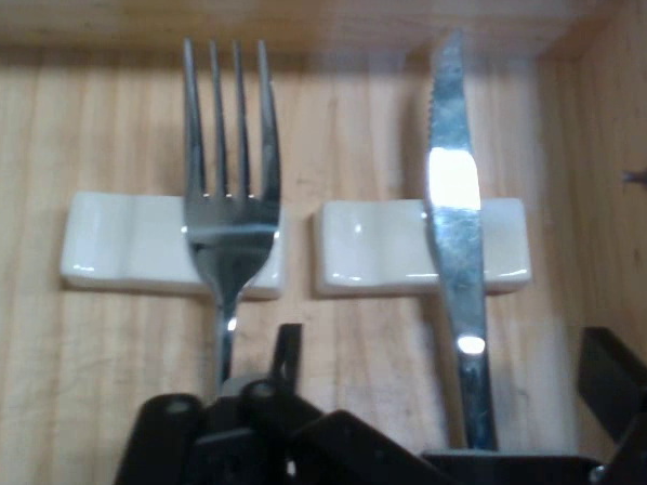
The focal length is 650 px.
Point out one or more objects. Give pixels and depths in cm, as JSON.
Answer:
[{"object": "knife", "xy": [454, 196], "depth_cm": 22.4}, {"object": "steel fork", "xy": [232, 196], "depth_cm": 21.8}]

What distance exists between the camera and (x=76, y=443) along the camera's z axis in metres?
0.217

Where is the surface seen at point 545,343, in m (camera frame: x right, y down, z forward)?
(0.079, 0.036, 0.234)

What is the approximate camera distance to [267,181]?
218 millimetres

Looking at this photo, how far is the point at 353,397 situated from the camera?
0.224 metres

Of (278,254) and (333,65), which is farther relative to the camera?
(333,65)

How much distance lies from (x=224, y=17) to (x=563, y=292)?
15.6cm

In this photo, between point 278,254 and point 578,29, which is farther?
point 578,29

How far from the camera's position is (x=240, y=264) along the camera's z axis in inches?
8.39

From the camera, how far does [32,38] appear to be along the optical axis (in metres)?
0.244

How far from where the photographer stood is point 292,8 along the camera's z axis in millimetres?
227

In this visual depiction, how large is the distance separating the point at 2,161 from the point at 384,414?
164mm

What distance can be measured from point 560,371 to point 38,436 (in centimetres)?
17.8

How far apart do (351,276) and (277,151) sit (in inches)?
1.95

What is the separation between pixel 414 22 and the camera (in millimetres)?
237

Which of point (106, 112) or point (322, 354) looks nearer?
point (322, 354)

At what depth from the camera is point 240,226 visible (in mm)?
214

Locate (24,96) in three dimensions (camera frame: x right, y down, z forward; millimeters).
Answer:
(-112, -55, 247)
